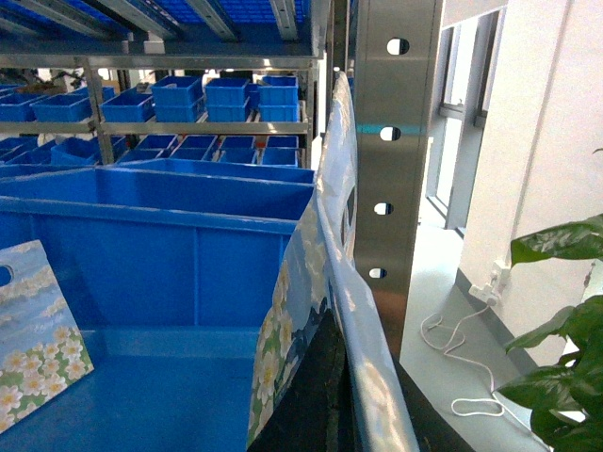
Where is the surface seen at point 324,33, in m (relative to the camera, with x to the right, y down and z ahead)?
(0.029, -0.417, 0.777)

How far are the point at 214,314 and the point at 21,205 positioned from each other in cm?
24.9

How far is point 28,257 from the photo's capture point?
376 millimetres

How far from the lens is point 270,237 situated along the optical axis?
1.427 ft

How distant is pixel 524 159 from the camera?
59.09 inches

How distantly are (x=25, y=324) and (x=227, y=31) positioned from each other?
2.392ft

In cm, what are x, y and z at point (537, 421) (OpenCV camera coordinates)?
(62.9, 51.9, 104.3)

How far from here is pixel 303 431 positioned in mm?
62

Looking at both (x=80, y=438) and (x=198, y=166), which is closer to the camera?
(x=80, y=438)

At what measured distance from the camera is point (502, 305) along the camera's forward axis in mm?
1693

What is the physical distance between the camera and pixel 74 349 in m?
0.41

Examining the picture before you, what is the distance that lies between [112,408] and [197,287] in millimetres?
149

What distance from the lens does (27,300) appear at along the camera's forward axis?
0.37 meters

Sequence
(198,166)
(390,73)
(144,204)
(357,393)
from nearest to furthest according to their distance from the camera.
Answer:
(357,393), (390,73), (144,204), (198,166)

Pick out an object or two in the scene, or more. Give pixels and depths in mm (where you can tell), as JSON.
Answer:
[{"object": "steel post", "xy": [397, 142], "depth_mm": 230}, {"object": "floor cable", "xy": [490, 374]}, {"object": "plant", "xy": [565, 321], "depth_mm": 893}]

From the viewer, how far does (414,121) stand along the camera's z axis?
224mm

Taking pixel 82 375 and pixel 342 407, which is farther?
pixel 82 375
